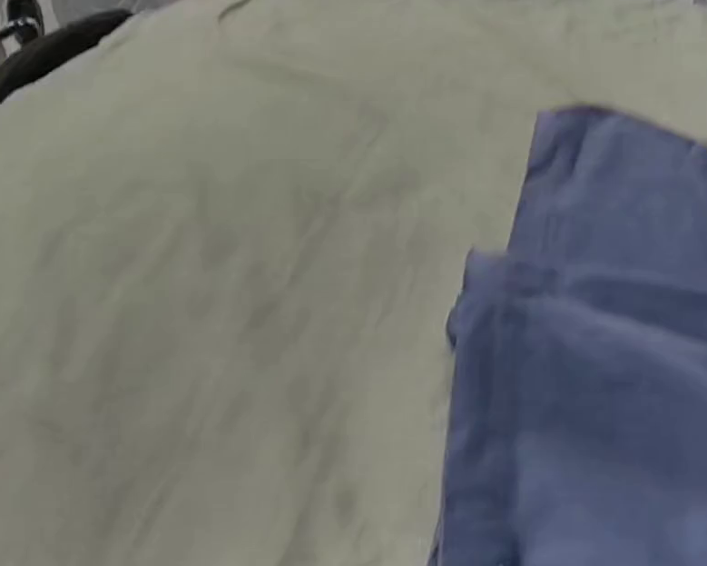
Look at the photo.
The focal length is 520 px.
Depth estimate for pixel column 236, row 288, please. (Unit: cm)
=> 22.6
Distance of pixel column 689, row 540 relative to pixel column 686, row 49? (Unit: cm)
=> 52.8
Which is the closer of the two, pixel column 53, row 405 or pixel column 563, row 30?
=> pixel column 53, row 405
camera-to-pixel column 686, row 49 minus camera-to-pixel column 689, row 540? (Unit: cm)
=> 33.1
Answer this for the image: pixel column 535, row 99 closer to the camera than pixel column 171, row 232?
=> no
